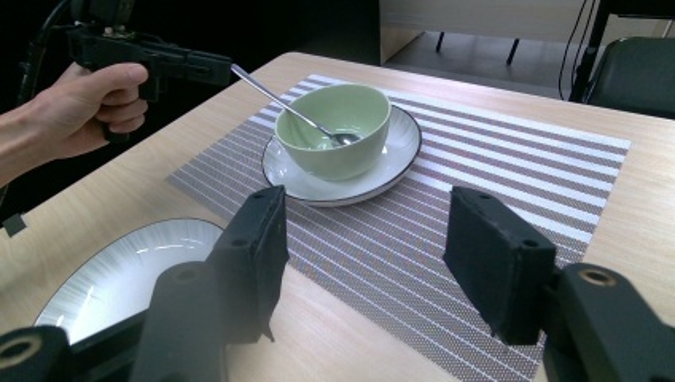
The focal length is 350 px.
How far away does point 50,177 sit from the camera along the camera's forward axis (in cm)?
111.6

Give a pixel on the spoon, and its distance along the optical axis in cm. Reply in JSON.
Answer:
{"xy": [277, 99], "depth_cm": 38.6}

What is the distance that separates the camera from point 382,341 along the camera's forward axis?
25.7 centimetres

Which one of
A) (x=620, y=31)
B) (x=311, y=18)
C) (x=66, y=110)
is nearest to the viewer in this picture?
(x=66, y=110)

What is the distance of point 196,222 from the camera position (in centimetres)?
33.2

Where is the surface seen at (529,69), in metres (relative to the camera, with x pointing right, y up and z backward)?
(0.942, 0.590, -1.681)

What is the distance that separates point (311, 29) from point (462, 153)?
1374 mm

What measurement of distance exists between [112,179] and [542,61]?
191.6cm

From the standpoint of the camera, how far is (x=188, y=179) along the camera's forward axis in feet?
1.485

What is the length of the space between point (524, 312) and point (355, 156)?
0.870 feet

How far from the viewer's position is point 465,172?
0.362 meters

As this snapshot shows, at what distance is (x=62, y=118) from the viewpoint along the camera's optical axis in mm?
310

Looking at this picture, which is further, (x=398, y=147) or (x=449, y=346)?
(x=398, y=147)

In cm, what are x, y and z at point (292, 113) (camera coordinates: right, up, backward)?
(-5.1, 8.6, -39.2)

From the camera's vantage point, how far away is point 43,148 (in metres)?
0.319

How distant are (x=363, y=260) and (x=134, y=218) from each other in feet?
0.954

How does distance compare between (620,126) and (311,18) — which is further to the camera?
(311,18)

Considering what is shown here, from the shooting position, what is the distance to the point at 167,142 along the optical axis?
53.4cm
